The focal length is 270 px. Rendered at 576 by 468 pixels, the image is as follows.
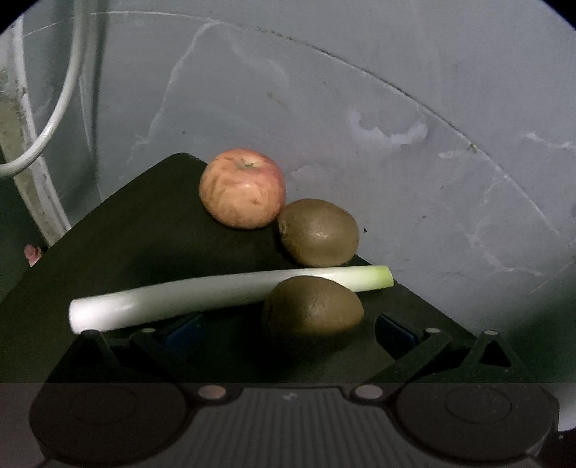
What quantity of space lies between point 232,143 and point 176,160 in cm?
5.4

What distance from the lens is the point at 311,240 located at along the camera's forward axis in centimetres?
17.2

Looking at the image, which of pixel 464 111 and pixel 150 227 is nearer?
pixel 464 111

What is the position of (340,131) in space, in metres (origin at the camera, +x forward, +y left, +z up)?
(0.179, -0.035, 0.086)

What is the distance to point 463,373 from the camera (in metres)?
0.059

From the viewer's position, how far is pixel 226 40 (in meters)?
0.158

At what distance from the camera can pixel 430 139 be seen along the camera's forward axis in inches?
5.97

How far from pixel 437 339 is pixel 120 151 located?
42.5 centimetres

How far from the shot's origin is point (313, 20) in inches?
5.01

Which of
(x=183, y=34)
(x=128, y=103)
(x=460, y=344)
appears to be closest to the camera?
(x=460, y=344)

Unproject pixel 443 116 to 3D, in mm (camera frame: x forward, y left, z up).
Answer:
(136, -98, 86)

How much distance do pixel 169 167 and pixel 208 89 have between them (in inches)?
3.08

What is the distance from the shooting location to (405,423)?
0.043 m

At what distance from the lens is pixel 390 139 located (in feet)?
0.545

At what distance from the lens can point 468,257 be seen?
0.194 meters

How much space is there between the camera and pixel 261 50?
0.157m

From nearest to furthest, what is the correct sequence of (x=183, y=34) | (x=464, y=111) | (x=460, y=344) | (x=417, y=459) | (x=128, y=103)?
(x=417, y=459)
(x=460, y=344)
(x=464, y=111)
(x=183, y=34)
(x=128, y=103)

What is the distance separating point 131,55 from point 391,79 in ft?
0.879

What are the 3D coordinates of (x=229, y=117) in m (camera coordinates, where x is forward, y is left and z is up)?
(0.210, 0.055, 0.116)

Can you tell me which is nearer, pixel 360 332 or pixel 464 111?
pixel 464 111

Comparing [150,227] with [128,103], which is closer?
[150,227]

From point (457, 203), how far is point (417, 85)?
0.299 ft

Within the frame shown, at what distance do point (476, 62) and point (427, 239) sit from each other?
14.7cm
